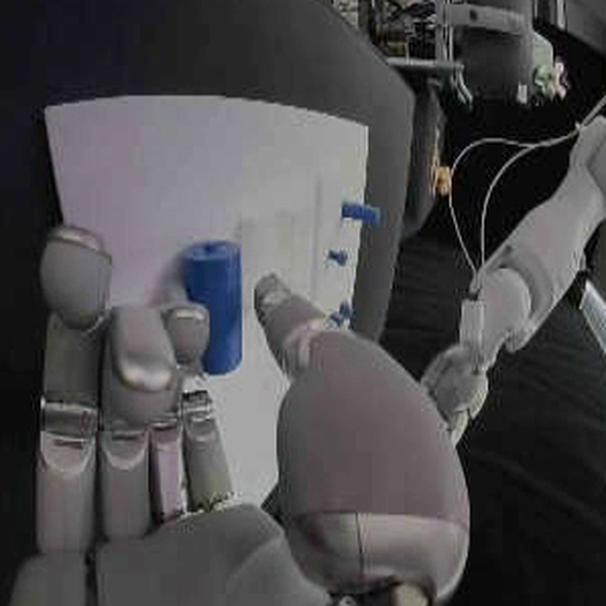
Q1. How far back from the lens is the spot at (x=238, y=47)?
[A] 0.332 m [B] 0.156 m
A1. B

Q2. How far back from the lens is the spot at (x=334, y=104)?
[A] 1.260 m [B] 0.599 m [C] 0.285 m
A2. C

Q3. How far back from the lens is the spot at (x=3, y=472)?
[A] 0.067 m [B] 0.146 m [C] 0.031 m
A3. A

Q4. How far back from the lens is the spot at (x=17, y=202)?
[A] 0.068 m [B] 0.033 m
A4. A

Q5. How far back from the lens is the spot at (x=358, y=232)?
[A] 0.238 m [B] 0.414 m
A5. B

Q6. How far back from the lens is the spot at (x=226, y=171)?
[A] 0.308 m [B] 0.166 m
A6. B

